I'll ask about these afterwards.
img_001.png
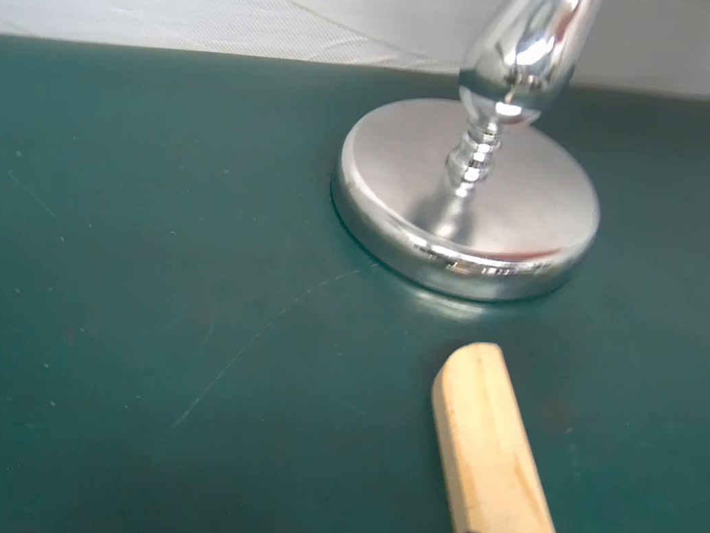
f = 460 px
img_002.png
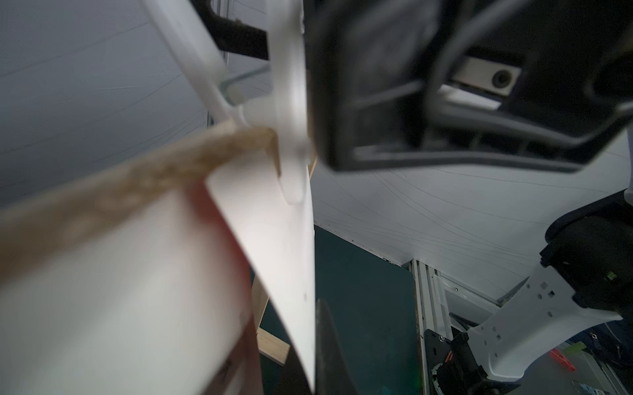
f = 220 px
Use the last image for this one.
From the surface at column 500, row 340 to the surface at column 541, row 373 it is 0.365 meters.
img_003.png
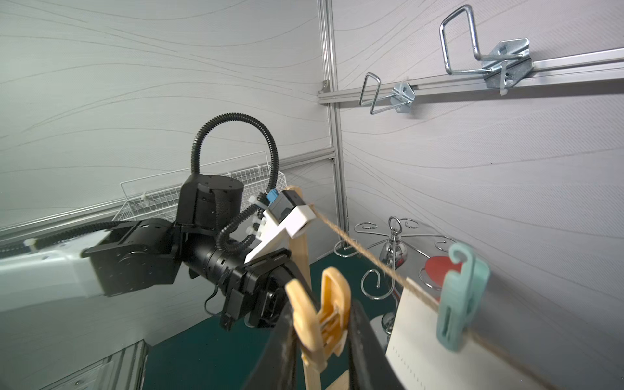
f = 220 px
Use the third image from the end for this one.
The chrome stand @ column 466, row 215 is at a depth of 0.263 meters.
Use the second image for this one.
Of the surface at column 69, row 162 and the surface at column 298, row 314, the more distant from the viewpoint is the surface at column 69, row 162.
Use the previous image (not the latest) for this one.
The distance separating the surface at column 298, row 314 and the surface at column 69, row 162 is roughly 0.520 meters.
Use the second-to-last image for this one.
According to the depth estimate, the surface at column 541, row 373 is 0.528 meters from the camera.
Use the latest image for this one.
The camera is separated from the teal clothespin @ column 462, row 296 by 0.128 meters.
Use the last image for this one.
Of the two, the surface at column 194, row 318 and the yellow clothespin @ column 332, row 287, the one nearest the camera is the yellow clothespin @ column 332, row 287.
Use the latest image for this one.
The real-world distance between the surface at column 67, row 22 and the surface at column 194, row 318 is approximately 0.739 meters.
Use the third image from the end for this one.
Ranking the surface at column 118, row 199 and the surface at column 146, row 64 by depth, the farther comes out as the surface at column 146, row 64.
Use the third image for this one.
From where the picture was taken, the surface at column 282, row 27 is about 0.633 meters away.
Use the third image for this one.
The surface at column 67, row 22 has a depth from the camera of 0.428 meters.
